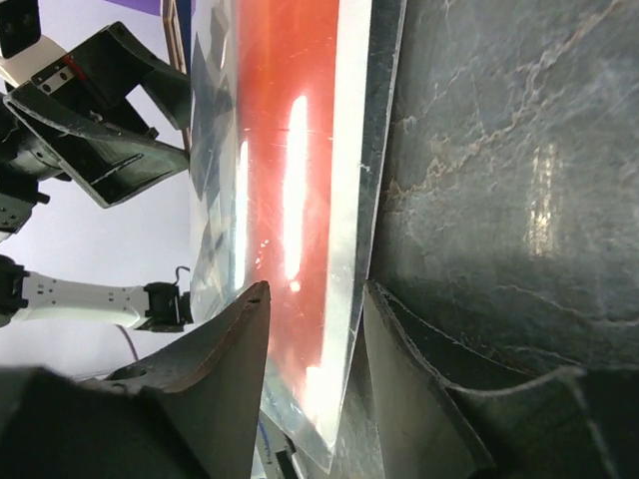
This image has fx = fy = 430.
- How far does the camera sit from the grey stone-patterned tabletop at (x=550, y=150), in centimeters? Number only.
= 7.6
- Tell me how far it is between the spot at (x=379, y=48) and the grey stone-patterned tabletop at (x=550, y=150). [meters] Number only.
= 0.066
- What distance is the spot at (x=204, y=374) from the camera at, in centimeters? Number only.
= 7.1
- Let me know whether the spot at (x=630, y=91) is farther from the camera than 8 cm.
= nope
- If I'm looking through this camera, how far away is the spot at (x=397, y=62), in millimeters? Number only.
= 121
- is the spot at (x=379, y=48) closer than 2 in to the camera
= nope
